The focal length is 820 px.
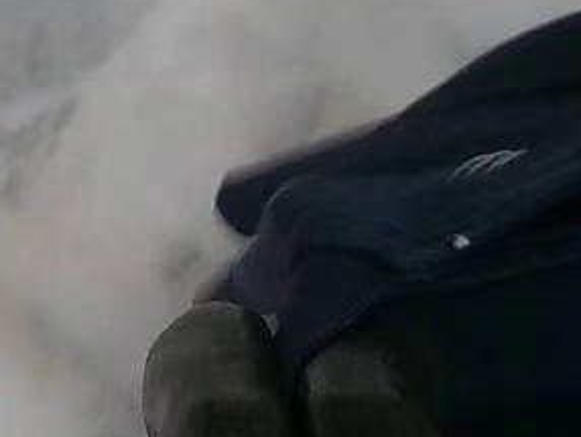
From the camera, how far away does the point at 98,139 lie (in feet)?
2.274

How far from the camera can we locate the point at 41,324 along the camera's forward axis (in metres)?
0.647

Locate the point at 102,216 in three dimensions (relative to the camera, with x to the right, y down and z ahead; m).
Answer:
(-0.159, -0.002, 0.679)

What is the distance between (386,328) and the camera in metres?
0.085

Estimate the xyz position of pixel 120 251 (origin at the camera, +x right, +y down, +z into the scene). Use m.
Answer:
(-0.143, 0.027, 0.676)

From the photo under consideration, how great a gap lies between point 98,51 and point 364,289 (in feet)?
2.175

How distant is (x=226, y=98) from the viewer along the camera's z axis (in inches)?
28.88

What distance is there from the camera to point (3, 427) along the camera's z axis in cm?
62.2

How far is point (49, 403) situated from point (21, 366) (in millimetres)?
38

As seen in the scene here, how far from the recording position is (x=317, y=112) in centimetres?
76.1

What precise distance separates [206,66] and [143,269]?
0.631 ft

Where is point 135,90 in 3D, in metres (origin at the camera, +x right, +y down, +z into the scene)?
(-0.136, -0.111, 0.712)

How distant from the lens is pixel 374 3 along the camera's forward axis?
825mm

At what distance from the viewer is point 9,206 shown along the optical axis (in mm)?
662

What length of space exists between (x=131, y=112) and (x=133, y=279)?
146 millimetres

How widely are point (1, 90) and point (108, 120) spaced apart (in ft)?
0.307

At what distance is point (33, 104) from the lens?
68.6cm
